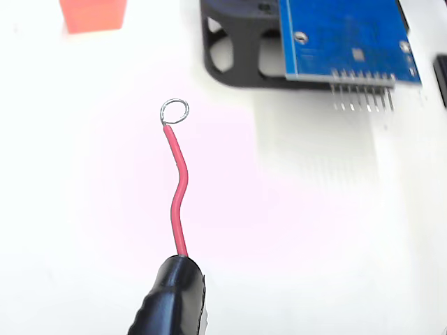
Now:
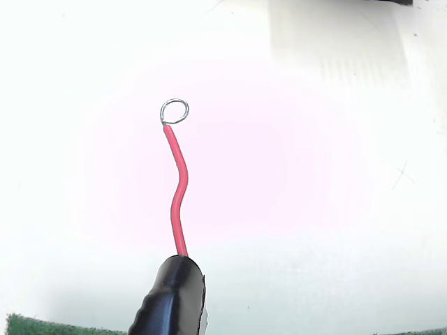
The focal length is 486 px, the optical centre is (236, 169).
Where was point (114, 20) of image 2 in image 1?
[126, 120]
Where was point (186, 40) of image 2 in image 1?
[190, 144]
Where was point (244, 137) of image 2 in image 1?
[241, 234]
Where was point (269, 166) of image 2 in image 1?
[261, 259]
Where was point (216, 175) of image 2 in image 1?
[218, 267]
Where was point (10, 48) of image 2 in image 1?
[31, 140]
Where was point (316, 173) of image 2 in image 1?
[300, 264]
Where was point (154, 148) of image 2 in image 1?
[166, 243]
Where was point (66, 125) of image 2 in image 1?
[88, 219]
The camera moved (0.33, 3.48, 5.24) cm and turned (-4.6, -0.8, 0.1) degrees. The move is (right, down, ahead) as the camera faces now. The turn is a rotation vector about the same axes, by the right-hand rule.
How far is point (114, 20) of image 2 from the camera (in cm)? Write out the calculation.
Match in image 1: (126, 120)
Lens distortion: too large to triangulate
Depth ≈ 29.8 cm
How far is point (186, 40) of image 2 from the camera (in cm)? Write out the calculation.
Match in image 1: (190, 144)
Lens distortion: too large to triangulate
Depth ≈ 29.0 cm
